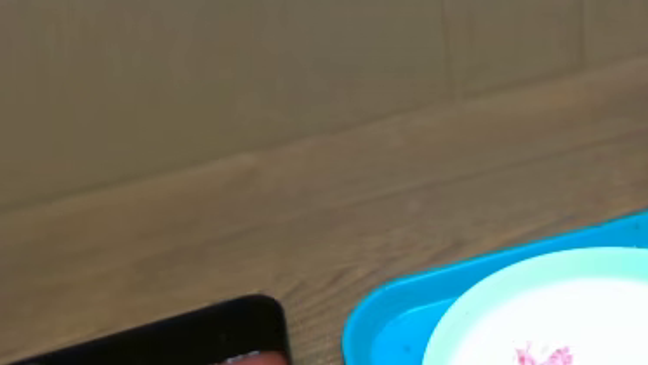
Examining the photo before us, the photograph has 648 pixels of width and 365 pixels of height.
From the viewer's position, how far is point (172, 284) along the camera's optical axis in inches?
17.15

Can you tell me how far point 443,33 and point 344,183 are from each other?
20.4 centimetres

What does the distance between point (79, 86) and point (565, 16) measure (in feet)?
1.684

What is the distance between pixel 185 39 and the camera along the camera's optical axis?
0.574 m

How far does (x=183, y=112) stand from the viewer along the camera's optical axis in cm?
60.7

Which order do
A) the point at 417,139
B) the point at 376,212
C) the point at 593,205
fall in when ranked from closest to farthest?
1. the point at 593,205
2. the point at 376,212
3. the point at 417,139

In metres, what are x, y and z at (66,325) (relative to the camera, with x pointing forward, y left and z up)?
(0.420, 0.192, -0.107)

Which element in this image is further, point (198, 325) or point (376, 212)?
point (376, 212)

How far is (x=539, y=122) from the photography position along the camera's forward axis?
1.739 ft

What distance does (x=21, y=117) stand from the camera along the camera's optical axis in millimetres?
596

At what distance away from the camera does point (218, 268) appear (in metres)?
0.441

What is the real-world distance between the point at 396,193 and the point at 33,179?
0.411m

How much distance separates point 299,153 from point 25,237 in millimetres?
290

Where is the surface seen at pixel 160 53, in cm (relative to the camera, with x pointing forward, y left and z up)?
(57.8, 16.6, 13.1)

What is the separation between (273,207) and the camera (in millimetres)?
505

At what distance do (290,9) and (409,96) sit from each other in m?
0.156

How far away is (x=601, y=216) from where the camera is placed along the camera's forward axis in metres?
0.386

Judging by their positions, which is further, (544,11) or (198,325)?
(544,11)

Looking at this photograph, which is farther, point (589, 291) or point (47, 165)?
point (47, 165)

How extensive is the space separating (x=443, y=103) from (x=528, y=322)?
1.165ft

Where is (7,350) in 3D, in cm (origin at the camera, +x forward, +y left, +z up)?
(41.1, 23.2, -12.3)

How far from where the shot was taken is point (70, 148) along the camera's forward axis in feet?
2.018

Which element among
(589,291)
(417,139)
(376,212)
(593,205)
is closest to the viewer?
(589,291)
